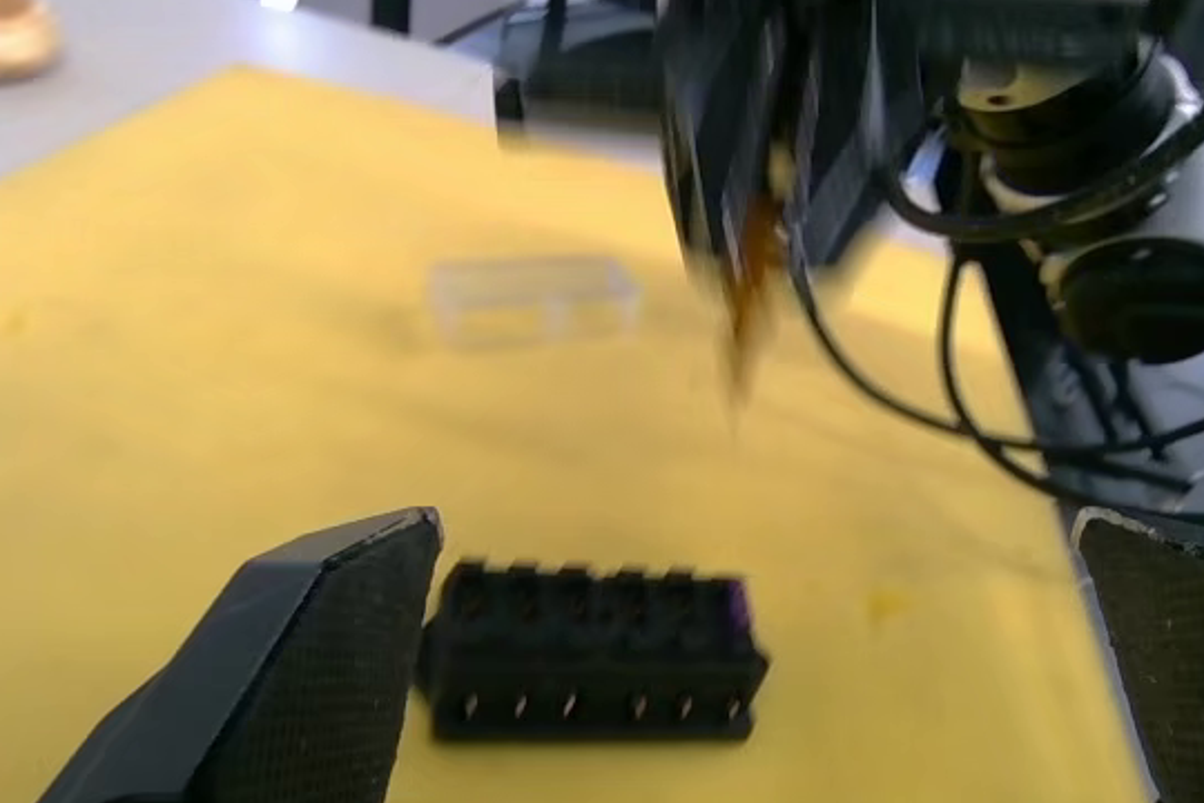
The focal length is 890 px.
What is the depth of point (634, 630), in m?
0.236
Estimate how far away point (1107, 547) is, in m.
0.097
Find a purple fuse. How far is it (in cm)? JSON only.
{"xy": [736, 603], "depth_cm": 24.9}
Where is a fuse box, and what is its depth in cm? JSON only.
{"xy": [594, 650], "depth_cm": 22.8}
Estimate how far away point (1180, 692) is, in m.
0.082
